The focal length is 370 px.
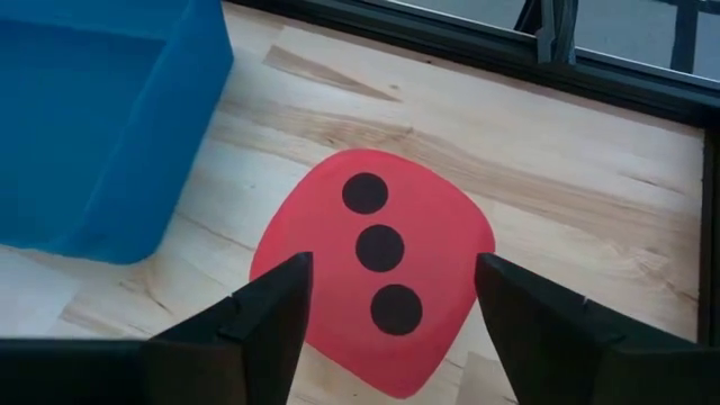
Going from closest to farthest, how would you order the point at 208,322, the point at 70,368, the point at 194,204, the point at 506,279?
the point at 70,368 → the point at 208,322 → the point at 506,279 → the point at 194,204

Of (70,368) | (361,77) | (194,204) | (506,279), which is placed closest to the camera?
(70,368)

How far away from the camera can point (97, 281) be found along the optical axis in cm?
20.9

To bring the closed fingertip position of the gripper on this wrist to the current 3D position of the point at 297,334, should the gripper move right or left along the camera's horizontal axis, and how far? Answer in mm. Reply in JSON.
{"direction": "left", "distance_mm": 26}

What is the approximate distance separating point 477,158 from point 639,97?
0.114m

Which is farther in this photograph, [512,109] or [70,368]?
[512,109]

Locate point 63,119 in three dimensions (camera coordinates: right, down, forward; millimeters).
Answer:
(-208, -59, 253)

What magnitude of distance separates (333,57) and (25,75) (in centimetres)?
23.1

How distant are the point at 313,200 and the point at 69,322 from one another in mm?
173

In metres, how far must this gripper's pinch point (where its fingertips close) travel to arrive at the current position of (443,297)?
0.023

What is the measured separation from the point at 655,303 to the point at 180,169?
278mm

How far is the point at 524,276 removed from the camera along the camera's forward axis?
0.086m

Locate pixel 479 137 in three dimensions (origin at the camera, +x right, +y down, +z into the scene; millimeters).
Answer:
(78, -43, 236)

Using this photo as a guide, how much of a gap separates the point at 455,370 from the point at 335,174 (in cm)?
12.0

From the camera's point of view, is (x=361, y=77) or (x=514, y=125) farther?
(x=361, y=77)

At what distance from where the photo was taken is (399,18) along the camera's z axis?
0.856ft

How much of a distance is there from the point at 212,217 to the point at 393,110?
0.447 ft

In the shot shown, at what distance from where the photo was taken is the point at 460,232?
12.8 cm

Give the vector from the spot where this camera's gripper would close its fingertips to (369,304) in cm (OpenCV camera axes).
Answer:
(-0.8, 1.4, 1.0)

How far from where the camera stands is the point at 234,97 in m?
0.257

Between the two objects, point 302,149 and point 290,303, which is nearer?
point 290,303

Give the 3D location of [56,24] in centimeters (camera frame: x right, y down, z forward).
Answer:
(-24.1, -14.3, 28.7)

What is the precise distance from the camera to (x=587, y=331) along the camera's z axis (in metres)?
0.061

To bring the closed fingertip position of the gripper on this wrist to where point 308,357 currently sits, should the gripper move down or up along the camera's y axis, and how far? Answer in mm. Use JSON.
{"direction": "down", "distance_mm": 61}

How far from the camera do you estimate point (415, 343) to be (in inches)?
4.55

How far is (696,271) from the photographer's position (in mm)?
199

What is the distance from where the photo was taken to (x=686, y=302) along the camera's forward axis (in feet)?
0.631
